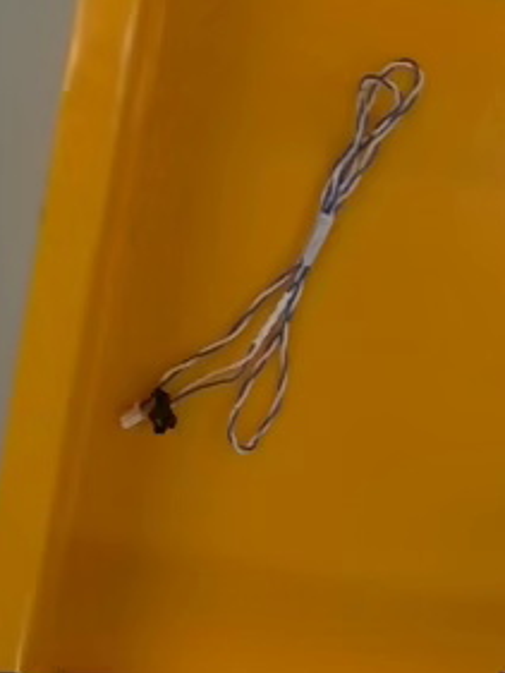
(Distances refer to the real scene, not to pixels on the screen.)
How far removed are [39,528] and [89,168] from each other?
3.96 inches

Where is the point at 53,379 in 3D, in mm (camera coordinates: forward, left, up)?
(261, 54, -11)

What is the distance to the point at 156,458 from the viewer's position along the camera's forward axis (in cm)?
33.5

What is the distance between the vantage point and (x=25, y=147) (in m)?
0.31

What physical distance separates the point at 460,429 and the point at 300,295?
77 mm

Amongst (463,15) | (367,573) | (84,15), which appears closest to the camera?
(84,15)

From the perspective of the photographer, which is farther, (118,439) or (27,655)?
(118,439)

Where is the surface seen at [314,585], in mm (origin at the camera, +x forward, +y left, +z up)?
(350, -23, -89)

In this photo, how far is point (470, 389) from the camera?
0.34m

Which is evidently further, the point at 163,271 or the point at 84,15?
the point at 163,271

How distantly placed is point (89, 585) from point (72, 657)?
0.03 metres

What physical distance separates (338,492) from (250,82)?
14.7 centimetres

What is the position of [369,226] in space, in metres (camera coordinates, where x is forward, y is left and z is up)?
(0.325, -0.041, 0.038)

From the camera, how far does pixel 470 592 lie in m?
0.36

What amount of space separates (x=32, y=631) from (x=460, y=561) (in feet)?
0.52

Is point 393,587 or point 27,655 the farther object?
point 393,587

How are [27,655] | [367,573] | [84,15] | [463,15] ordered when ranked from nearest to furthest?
[84,15] < [27,655] < [463,15] < [367,573]

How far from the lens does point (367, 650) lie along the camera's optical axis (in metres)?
0.36

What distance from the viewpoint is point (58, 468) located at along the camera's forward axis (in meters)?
0.27

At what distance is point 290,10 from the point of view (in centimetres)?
30.8

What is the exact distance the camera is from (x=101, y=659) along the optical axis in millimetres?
349

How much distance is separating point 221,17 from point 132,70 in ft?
0.23

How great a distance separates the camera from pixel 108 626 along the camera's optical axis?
34.6 cm
